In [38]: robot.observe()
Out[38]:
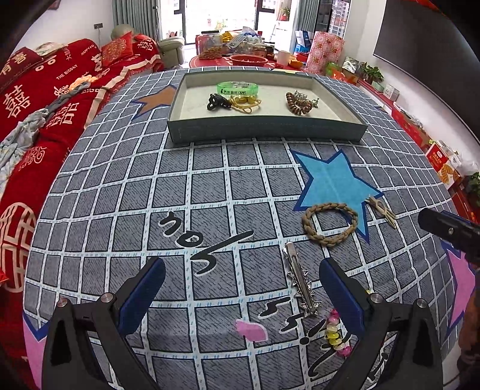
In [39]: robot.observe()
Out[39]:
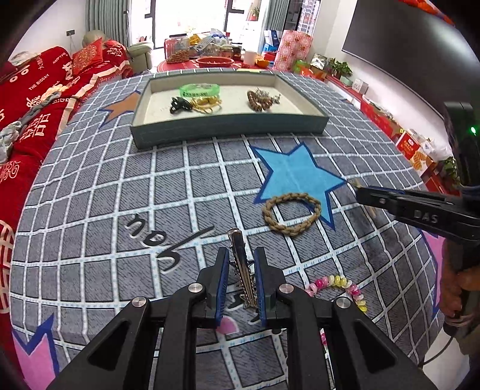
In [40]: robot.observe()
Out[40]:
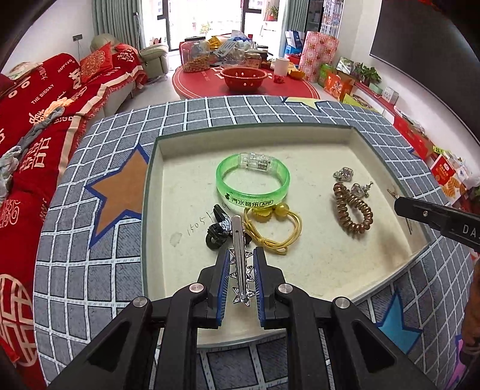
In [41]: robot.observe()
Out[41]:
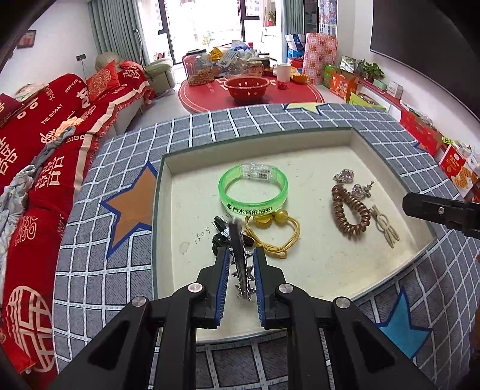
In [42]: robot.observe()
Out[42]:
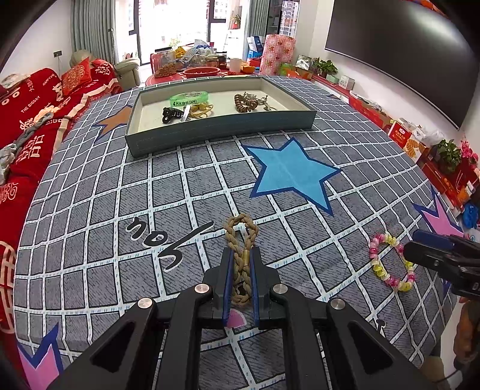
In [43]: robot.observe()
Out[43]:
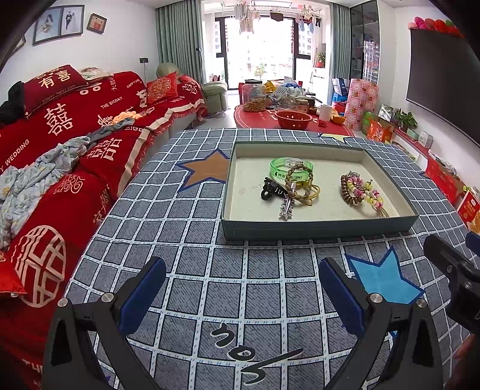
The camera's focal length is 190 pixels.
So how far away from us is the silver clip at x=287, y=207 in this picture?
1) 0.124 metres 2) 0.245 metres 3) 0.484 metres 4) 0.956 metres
2) 0.245 metres
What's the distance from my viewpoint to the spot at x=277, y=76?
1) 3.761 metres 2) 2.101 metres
1) 3.761 metres
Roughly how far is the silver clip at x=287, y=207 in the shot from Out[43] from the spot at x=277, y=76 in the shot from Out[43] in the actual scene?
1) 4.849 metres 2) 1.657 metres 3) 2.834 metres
1) 4.849 metres
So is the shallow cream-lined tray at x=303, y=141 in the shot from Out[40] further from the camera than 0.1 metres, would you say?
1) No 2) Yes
2) Yes
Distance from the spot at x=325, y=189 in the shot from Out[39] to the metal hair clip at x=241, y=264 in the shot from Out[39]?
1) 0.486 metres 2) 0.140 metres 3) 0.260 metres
2) 0.140 metres
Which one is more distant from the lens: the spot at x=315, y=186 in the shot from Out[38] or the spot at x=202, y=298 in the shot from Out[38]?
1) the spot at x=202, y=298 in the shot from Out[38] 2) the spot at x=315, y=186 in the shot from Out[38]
2) the spot at x=315, y=186 in the shot from Out[38]
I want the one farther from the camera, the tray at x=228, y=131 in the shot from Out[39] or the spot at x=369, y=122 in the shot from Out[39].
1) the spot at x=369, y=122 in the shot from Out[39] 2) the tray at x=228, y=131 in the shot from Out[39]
1) the spot at x=369, y=122 in the shot from Out[39]
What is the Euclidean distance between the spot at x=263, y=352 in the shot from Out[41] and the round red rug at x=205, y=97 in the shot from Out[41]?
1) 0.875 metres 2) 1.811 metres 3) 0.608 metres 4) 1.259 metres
1) 0.875 metres
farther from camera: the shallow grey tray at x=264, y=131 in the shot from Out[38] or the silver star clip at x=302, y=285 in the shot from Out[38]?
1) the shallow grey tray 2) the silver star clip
1) the shallow grey tray
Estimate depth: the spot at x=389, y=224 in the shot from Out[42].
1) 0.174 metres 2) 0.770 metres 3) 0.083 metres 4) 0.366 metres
1) 0.174 metres
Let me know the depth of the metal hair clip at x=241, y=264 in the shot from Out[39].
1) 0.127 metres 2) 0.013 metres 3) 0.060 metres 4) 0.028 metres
1) 0.127 metres
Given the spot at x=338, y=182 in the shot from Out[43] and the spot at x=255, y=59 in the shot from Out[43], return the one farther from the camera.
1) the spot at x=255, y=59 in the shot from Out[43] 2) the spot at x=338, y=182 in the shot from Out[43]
1) the spot at x=255, y=59 in the shot from Out[43]
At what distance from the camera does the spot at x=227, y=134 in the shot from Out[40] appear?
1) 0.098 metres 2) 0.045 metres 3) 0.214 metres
3) 0.214 metres
